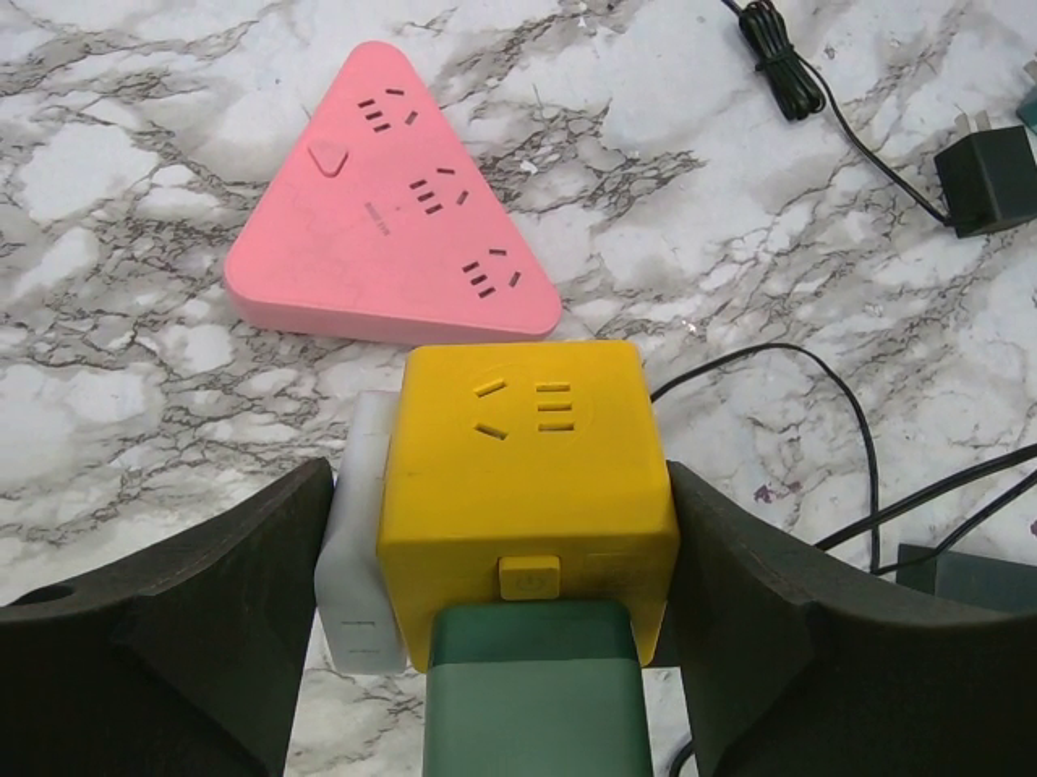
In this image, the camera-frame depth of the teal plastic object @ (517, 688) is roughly 114 millimeters.
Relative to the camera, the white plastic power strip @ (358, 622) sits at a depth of 133 millimeters.
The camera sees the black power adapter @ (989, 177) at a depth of 319 millimeters.
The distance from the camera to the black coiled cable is 325 millimeters.
